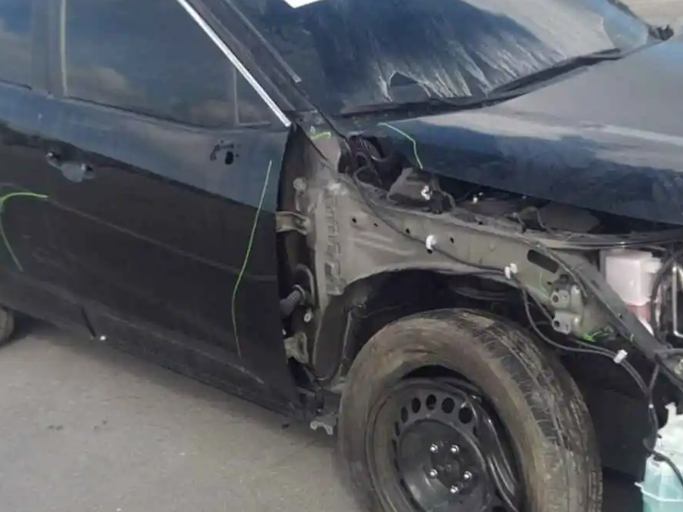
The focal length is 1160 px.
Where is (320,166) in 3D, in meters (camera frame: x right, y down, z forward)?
(-0.06, -0.27, 3.44)

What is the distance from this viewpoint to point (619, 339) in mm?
2932

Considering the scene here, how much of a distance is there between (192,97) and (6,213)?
1.27 m

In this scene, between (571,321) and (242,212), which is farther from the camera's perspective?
(242,212)

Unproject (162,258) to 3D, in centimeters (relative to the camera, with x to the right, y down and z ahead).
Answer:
(-61, 1, 395)

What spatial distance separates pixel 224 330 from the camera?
385 cm

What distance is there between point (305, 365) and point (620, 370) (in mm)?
1085

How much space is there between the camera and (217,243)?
3.71 meters

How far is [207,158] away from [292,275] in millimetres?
459

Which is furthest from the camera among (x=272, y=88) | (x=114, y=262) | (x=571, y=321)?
(x=114, y=262)

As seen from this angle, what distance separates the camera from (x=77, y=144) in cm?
412

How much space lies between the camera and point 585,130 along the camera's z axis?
10.5 ft

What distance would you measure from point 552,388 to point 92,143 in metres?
1.89

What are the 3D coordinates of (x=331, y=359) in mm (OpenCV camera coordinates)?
(-32, 329, 3669)

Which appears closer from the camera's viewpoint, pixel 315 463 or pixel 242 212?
pixel 242 212

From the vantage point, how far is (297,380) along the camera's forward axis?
12.4 ft

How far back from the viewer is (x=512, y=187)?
304 cm

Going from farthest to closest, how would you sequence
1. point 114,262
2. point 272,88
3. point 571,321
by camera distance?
point 114,262 > point 272,88 > point 571,321

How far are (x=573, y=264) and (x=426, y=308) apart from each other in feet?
2.24

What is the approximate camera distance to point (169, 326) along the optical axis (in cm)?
409

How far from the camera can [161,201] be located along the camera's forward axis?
3.84 metres

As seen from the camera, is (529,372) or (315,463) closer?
(529,372)

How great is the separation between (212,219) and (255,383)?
23.3 inches
